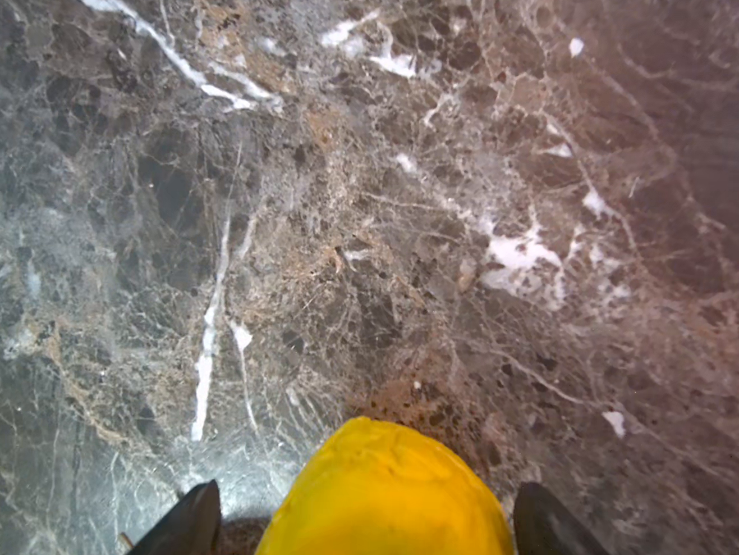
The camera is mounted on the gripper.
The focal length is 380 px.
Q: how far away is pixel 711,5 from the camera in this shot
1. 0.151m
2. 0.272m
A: 1. 0.151m
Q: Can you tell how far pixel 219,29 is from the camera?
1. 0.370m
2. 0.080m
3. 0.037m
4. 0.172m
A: 4. 0.172m
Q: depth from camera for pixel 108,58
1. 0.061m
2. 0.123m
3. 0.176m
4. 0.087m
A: 3. 0.176m
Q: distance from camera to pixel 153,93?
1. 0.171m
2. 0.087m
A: 1. 0.171m
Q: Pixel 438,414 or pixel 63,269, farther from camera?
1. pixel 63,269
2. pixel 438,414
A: 1. pixel 63,269
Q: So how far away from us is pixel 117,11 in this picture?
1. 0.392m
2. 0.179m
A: 2. 0.179m
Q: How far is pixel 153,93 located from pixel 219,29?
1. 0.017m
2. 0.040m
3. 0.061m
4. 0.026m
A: 2. 0.040m
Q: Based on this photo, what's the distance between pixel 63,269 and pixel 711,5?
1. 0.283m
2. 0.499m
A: 1. 0.283m
